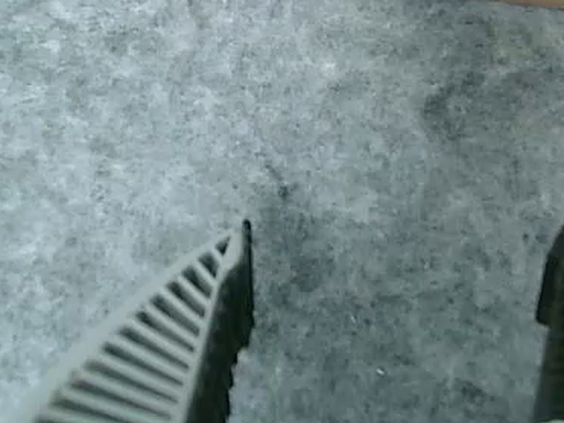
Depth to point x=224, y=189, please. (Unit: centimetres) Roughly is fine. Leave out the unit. 16
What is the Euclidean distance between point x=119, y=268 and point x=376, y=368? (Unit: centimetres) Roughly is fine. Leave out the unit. 6
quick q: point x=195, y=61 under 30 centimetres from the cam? Yes
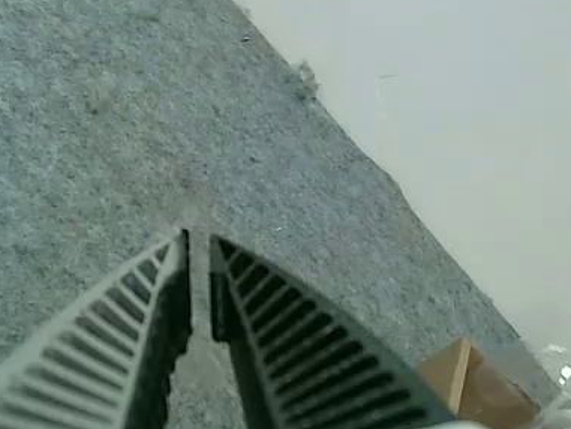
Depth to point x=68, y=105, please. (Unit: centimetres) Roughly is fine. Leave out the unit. 29
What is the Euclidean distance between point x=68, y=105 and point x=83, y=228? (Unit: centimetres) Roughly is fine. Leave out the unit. 7
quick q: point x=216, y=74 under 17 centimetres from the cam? No
